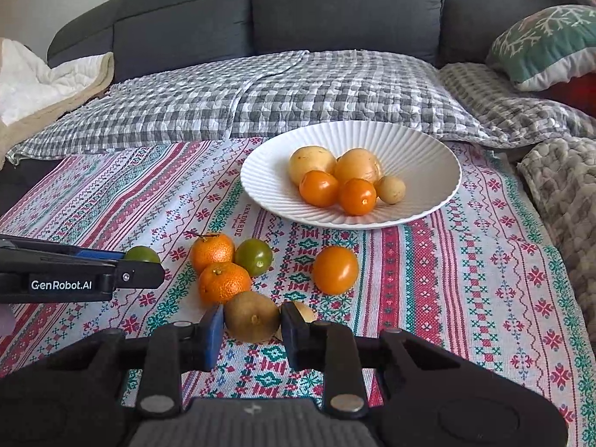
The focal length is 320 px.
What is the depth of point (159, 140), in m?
0.51
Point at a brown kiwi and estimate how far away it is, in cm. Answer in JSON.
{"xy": [252, 316], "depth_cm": 13.6}
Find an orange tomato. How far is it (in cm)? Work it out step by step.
Pixel: (335, 269)
Edge pixels: (335, 246), (335, 295)
Apparent size = 295 - 246 = 49 px
Actual size ≈ 3.5 cm
Depth = focal length · actual size / apparent size = 320 · 3.5 / 49 = 22.9 cm
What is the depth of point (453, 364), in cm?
6.5
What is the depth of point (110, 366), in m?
0.07
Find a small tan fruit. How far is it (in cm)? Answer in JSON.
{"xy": [391, 189], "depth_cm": 24.9}
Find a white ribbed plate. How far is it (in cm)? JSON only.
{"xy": [419, 149], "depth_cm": 30.1}
